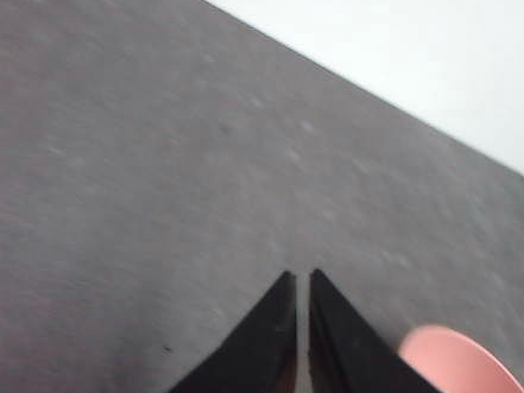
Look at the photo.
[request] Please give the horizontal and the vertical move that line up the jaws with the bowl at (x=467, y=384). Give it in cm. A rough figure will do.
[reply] right: 11; down: 21
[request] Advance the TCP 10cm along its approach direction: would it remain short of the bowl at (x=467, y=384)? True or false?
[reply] True.
